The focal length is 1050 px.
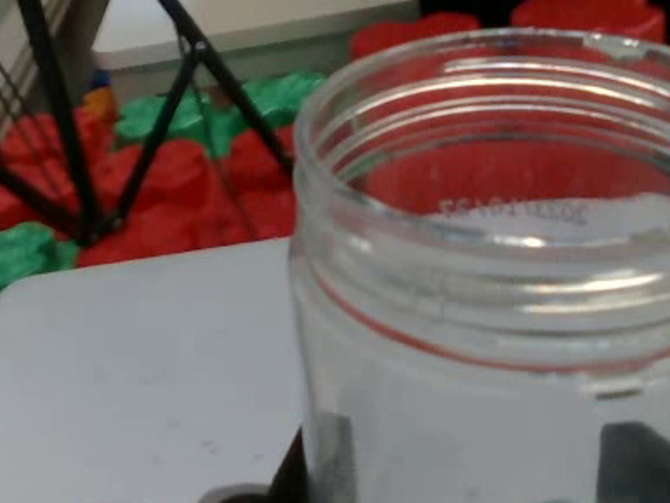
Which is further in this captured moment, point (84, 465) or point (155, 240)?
point (155, 240)

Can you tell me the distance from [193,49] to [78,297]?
281mm

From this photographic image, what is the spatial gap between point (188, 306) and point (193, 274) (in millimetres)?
48

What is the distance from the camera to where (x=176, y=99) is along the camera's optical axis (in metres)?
1.024

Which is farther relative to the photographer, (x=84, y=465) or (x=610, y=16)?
(x=610, y=16)

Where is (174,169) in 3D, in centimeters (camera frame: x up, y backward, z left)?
(9.4, -118.0, 18.1)

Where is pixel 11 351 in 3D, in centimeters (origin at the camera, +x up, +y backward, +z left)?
(-8.0, -82.3, 25.7)

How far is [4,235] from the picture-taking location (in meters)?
1.095

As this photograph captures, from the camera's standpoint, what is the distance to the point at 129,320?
2.755ft

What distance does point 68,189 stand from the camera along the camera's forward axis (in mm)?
1164

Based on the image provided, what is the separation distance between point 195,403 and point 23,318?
21.2cm

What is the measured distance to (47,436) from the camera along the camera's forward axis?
72.6 cm

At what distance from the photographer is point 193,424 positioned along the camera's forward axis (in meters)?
0.717

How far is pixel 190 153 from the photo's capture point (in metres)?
1.210

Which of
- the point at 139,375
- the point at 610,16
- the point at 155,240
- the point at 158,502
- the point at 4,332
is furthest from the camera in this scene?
the point at 155,240

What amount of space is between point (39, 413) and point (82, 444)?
0.056m

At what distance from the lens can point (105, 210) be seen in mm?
1128

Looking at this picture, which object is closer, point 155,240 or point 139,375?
point 139,375

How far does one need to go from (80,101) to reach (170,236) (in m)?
0.901

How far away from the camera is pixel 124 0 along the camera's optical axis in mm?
1564

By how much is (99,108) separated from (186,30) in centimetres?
75.2

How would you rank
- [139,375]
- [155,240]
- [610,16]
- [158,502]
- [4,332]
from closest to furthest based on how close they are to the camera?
[158,502], [139,375], [4,332], [610,16], [155,240]

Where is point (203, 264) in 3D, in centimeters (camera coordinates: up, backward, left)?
(-1.1, -89.7, 11.3)
